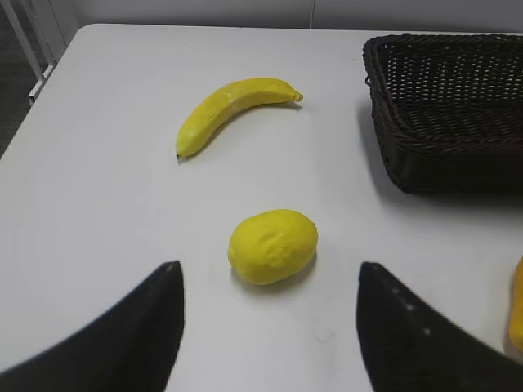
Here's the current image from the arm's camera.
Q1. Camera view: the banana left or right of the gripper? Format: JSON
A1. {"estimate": "left"}

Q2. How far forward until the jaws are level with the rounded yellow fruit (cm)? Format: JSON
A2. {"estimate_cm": 19.4}

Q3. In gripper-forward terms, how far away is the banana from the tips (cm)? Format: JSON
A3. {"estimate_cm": 39.6}

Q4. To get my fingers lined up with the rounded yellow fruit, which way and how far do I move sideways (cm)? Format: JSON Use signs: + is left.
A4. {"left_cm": -0.3}

